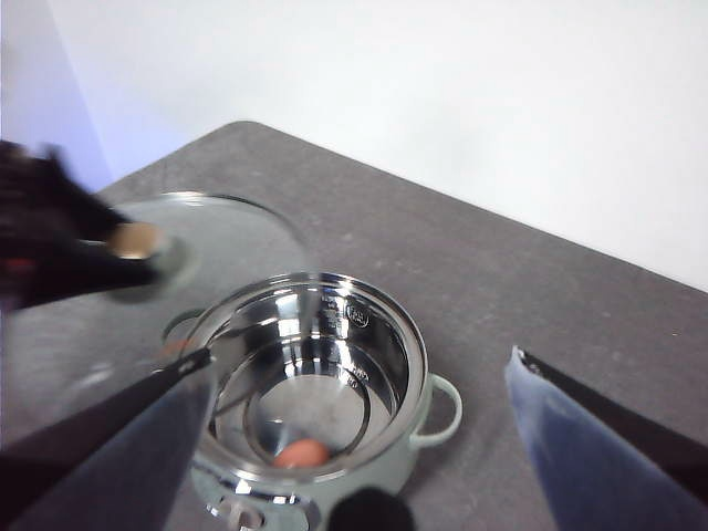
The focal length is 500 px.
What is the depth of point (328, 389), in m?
0.573
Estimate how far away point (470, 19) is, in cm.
71.1
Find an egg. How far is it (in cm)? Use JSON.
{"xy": [305, 453], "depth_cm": 46.0}
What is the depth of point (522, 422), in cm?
12.2
